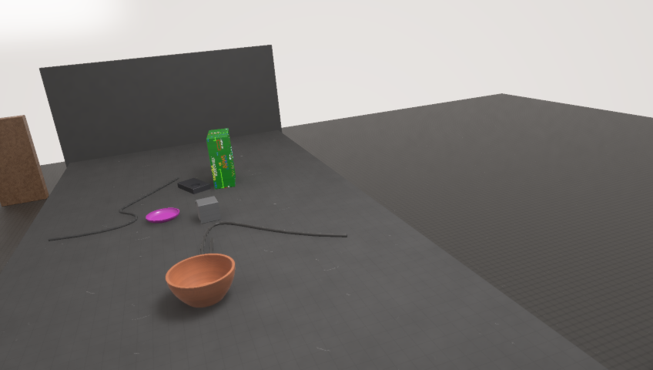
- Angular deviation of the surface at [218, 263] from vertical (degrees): 16
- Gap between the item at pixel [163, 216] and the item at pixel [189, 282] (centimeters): 24.8
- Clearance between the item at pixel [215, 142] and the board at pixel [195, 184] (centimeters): 0.9
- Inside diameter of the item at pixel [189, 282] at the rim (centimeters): 8.0
